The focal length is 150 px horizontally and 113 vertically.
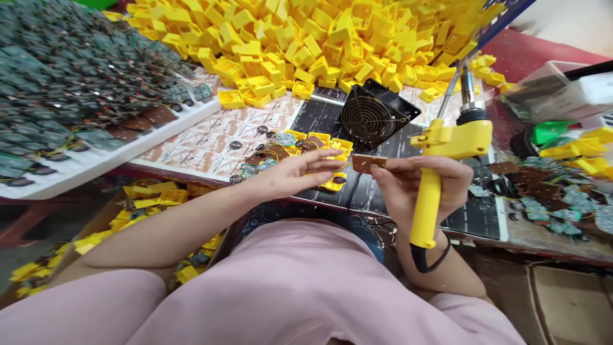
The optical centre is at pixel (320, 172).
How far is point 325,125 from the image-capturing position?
34.7 centimetres

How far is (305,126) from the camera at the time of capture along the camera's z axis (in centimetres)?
33.7

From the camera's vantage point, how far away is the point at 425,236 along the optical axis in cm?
13.0

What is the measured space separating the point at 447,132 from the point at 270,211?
0.426 m

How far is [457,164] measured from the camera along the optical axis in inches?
4.65

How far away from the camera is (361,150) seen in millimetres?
333

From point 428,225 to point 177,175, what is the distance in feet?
1.234

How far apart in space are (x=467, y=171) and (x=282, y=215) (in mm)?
400

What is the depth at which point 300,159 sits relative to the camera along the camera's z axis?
0.599 ft

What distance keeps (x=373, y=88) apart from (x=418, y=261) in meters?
0.319

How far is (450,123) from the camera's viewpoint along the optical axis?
0.412m

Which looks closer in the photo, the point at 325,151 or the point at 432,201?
the point at 432,201

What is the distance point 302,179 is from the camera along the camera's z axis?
0.564ft

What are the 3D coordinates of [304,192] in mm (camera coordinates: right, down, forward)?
(-30, 49, 282)

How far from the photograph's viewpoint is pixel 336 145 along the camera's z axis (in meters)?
0.311

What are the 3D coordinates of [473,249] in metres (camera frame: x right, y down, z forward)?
(0.675, 0.449, 0.666)

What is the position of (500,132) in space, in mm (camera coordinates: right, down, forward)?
(501, -147, 421)

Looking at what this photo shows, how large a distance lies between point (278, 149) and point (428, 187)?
0.754ft

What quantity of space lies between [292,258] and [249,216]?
299mm
